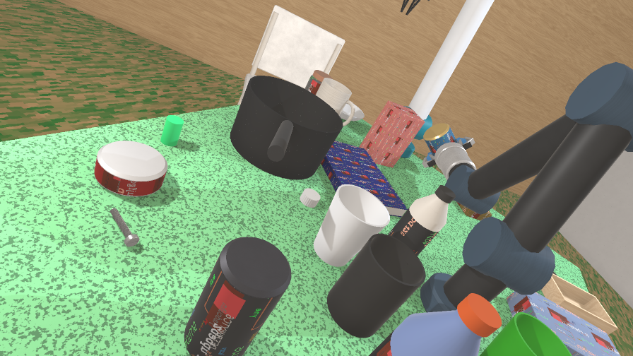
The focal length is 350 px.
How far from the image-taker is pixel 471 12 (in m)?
0.898

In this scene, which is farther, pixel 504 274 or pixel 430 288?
pixel 430 288

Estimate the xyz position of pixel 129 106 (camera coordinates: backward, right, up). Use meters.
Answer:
(-2.021, -1.078, 0.414)

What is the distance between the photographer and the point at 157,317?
1.156 feet

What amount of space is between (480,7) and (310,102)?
520mm

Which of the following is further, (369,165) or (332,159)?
(369,165)

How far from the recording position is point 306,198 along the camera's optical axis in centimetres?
62.1

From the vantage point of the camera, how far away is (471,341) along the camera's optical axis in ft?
0.887

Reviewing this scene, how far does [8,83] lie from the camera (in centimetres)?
170.3

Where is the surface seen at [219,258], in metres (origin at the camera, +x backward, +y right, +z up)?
(-0.296, -0.082, -0.068)

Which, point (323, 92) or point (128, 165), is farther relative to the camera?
point (323, 92)

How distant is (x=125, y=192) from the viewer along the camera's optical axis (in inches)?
17.62

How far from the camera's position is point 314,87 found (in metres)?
0.978

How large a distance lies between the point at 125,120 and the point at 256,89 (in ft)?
4.921

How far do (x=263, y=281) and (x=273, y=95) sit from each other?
541 millimetres

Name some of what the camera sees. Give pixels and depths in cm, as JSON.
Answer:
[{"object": "cup", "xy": [347, 228], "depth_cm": 48.5}, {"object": "box", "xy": [391, 133], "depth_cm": 87.5}, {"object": "pot", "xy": [266, 122], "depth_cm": 60.7}]

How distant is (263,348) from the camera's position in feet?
1.241

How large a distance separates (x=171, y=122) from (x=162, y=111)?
175.6 cm
